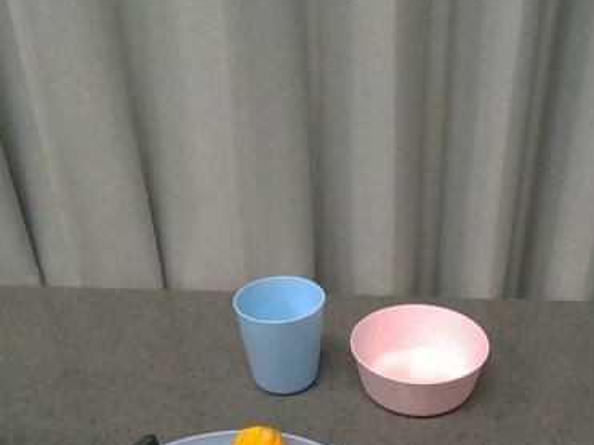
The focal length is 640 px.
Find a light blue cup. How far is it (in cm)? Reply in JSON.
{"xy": [271, 344], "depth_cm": 52.7}
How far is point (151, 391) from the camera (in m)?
0.569
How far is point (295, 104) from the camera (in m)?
0.626
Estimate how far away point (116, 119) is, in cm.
62.9
